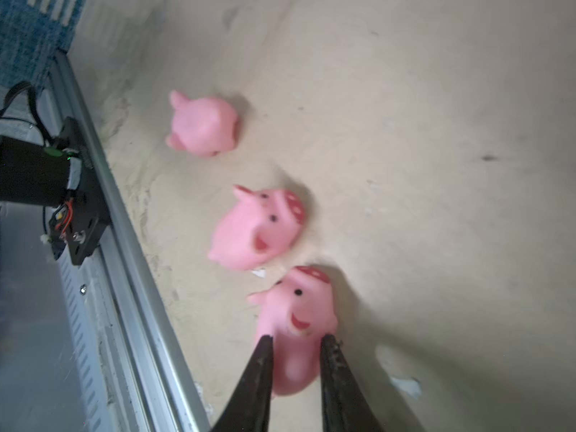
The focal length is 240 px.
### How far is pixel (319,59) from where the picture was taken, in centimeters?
About 12.5 cm.

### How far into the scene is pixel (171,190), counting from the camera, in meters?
That's 0.191 m.

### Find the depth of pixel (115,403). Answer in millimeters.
Approximately 201 mm.

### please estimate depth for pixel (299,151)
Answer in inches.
5.0 in.

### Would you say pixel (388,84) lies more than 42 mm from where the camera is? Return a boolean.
true

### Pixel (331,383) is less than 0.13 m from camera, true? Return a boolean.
true

